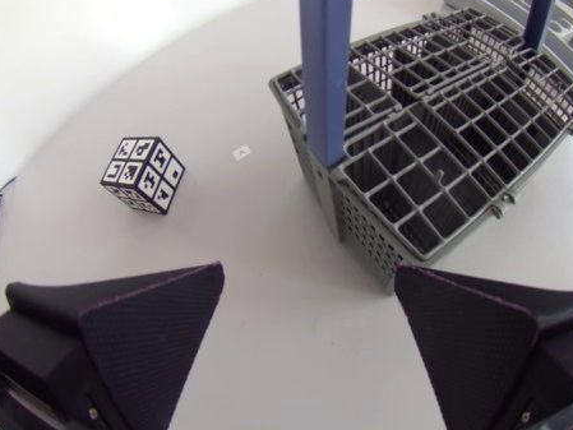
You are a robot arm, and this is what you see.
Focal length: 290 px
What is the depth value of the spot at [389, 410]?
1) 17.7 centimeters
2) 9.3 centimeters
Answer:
1)
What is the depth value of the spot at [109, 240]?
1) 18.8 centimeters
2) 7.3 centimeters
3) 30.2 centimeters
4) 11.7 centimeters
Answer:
3)
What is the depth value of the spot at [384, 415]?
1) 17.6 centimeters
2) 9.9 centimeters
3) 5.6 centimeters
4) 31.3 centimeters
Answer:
1)
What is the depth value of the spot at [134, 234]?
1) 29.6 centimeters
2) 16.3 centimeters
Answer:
1)
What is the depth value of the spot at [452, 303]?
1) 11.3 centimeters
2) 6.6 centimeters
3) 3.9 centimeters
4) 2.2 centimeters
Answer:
2)
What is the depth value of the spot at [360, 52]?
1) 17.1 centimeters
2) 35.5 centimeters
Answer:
1)
